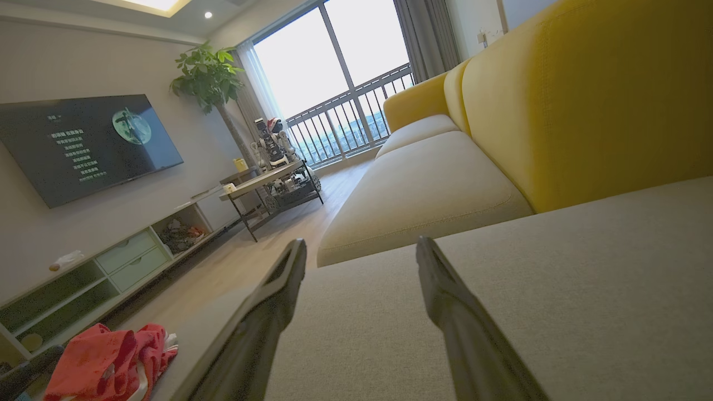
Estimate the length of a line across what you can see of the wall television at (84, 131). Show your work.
Physical size ≈ 69.7 cm
Edges: (73, 98), (105, 189)
Apparent size = sqrt((105 - 73)^2 + (189 - 98)^2) = 96 px
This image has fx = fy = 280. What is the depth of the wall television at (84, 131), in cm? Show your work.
Distance = focal length * physical size / apparent size = 280 * 69.7 / 96 = 203.3 cm
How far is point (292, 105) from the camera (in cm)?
362.7
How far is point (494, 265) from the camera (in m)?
0.348
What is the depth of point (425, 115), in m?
2.407
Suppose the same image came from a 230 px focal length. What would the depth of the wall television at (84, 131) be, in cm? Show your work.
Distance = focal length * physical size / apparent size = 230 * 69.7 / 96 = 167.0 cm
